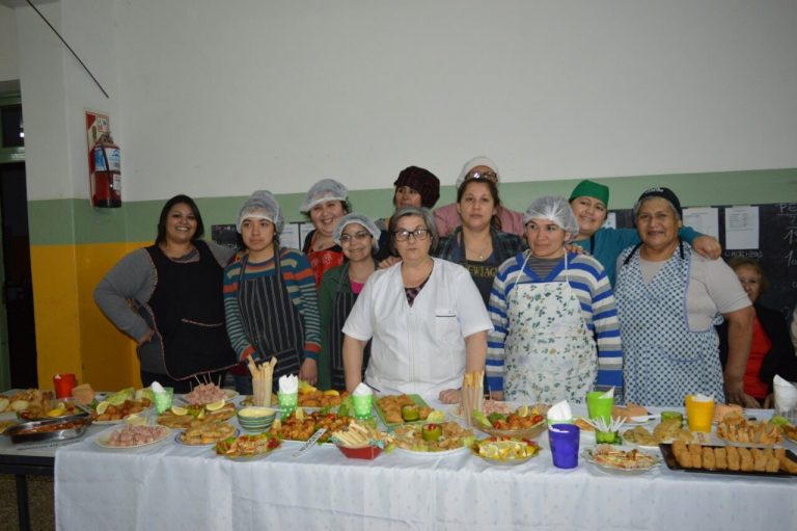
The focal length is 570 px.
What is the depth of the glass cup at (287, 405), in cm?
281.1
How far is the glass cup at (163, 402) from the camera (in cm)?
294.7
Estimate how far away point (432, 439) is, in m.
2.34
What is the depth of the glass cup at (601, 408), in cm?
246.1
